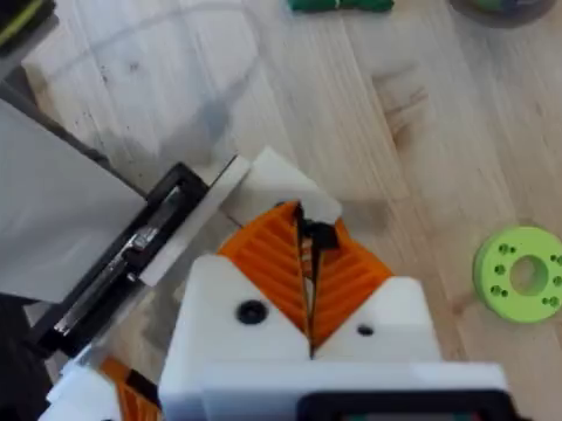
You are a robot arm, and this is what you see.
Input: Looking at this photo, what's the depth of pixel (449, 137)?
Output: Maybe 39.5cm.
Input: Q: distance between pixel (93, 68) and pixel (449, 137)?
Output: It comes to 32.7cm.
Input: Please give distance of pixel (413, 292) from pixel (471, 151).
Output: Roughly 30.9cm in a straight line.
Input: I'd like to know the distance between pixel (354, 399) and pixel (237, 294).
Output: approx 4.8cm
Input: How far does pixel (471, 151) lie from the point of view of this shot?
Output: Close to 39.6cm.
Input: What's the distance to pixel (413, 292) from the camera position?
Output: Its depth is about 13.3cm.
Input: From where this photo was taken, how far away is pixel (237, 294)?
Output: It's roughly 12.6cm from the lens.
